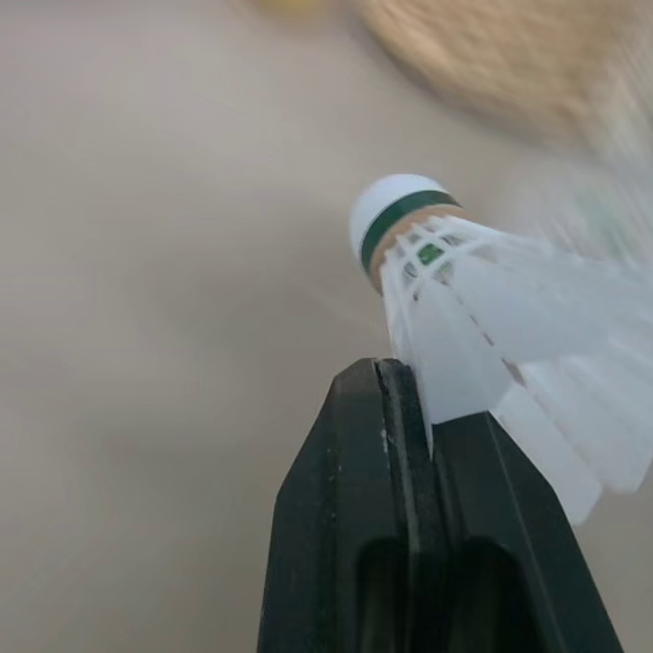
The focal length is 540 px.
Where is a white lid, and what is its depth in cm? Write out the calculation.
Pixel: (393, 187)
Opposite edges: (350, 234), (422, 176)
Span in pixels = √((422 - 350)² + (234 - 176)²) = 92 px
Actual span ≈ 2.1 cm
Depth = focal length × actual span / span in pixels = 540 × 2.1 / 92 = 12.3 cm
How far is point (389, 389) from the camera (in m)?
0.07
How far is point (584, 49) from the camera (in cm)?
24.6
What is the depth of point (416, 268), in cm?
9.8
